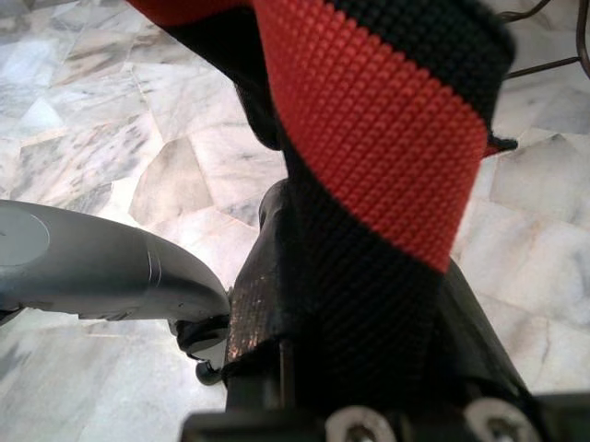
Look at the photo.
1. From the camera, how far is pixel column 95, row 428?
803 mm
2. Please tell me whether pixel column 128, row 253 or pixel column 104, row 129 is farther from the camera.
Pixel column 104, row 129
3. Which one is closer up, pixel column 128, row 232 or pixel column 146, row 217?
Pixel column 128, row 232
